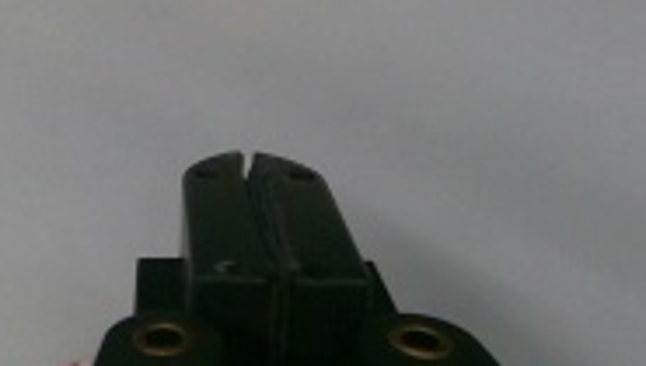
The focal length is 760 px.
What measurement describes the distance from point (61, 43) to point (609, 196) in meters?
0.127

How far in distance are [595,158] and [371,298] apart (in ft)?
0.335

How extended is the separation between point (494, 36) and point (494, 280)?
61 millimetres

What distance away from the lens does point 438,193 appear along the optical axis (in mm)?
163

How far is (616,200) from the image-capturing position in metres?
0.163

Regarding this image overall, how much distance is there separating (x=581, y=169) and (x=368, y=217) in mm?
44

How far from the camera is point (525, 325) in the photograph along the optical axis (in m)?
0.149

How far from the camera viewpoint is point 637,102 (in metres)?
0.175

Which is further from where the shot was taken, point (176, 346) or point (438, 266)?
point (438, 266)

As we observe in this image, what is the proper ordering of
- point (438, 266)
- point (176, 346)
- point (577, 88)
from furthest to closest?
point (577, 88), point (438, 266), point (176, 346)

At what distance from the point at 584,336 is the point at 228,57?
9.4 cm

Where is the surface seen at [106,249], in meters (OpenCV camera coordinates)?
(-0.045, 0.014, 0.152)

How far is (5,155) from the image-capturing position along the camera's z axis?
0.163 m

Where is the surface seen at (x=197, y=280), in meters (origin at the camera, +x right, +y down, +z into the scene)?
(-0.013, 0.010, 0.078)

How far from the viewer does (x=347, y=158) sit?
0.166m

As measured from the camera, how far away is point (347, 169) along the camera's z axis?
16.5 cm

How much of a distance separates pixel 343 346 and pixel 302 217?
1.8 cm

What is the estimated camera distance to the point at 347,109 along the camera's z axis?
0.566 feet

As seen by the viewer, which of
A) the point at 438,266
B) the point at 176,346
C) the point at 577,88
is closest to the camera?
the point at 176,346

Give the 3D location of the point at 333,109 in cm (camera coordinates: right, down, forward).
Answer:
(0.2, -1.6, 17.2)

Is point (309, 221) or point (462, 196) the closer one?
point (309, 221)

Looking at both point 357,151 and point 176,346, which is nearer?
point 176,346

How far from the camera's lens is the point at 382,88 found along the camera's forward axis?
0.176 metres
